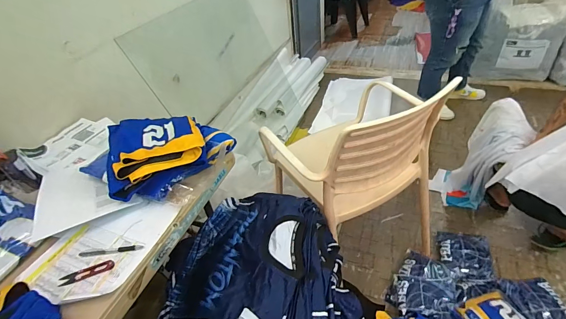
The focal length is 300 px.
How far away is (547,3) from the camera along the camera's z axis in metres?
1.927

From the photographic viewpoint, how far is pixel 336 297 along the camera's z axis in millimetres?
722

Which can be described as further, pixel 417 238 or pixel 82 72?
pixel 417 238

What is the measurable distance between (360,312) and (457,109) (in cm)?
179.6

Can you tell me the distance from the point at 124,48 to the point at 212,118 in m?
0.672

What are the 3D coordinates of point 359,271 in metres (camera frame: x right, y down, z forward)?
(0.324, 0.471, 1.282)

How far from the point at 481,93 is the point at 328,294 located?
6.551ft

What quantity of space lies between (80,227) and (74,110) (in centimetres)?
60.3

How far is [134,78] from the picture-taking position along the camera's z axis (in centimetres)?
126.8

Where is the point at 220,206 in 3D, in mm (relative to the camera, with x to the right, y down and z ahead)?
(-203, 152, 993)

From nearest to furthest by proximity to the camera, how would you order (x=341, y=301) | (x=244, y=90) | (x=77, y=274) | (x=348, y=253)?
(x=77, y=274) < (x=341, y=301) < (x=348, y=253) < (x=244, y=90)

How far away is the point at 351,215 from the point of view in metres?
1.008

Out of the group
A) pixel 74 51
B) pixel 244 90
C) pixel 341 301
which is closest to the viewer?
pixel 341 301

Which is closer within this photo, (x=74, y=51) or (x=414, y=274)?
(x=74, y=51)

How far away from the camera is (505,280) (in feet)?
3.785

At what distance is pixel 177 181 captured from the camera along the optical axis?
0.717 metres

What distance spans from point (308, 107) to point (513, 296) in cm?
159.9

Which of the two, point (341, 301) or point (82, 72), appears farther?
point (82, 72)

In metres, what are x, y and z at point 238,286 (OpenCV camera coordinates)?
(-0.108, 0.307, 0.733)

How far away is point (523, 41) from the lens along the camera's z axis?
2027 millimetres

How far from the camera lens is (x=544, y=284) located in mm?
1144

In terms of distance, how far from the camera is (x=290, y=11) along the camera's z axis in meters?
2.435

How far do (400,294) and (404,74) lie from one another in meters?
1.857
